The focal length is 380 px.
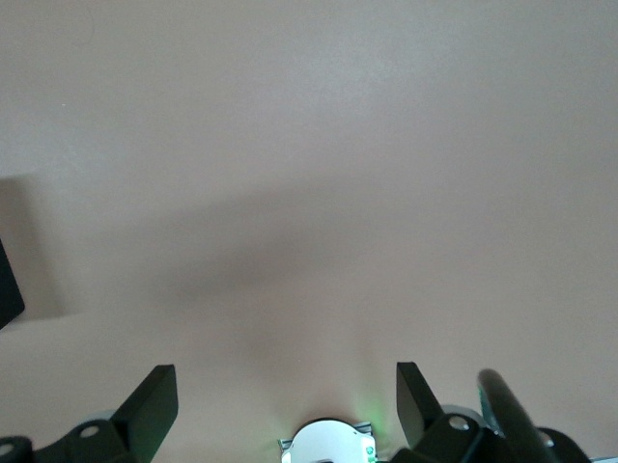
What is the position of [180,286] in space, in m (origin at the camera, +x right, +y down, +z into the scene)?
(-0.226, 0.093, 0.643)

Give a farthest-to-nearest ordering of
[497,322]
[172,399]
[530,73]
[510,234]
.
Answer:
[497,322]
[510,234]
[530,73]
[172,399]

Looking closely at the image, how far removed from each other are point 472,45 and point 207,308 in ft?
1.937

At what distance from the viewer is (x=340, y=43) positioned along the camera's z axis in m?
0.532

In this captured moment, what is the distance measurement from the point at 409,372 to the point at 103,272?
0.633m

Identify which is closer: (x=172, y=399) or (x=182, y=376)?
(x=172, y=399)

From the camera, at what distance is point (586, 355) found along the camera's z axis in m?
0.684

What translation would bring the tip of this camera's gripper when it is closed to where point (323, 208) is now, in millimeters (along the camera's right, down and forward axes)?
(29, -99, 440)

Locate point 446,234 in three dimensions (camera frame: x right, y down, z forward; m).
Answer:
(0.223, 0.003, 0.616)

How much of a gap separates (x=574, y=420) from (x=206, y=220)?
0.797m

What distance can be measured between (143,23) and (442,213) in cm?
53.0

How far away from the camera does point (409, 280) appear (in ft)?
2.099

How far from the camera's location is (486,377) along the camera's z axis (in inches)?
10.68

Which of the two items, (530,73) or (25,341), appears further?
(25,341)

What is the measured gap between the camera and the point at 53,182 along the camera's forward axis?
59.0 centimetres

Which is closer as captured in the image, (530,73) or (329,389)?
(530,73)

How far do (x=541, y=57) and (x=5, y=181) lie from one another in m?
0.841

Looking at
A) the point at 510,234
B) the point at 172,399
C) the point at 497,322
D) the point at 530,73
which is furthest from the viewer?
the point at 497,322

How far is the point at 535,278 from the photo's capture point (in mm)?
638

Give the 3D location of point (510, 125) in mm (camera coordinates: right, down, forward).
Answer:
(303, -164, 566)

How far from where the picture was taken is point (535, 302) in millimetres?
652

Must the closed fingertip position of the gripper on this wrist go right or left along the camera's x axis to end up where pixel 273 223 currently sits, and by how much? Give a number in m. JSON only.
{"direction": "left", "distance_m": 0.051}

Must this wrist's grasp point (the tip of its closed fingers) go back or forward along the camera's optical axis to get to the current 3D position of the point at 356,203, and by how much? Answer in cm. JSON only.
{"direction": "forward", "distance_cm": 43.7}

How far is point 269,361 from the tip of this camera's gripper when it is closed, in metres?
0.556

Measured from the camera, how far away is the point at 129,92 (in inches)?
21.70

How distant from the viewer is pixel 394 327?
0.666 m

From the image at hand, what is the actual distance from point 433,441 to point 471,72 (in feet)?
1.863
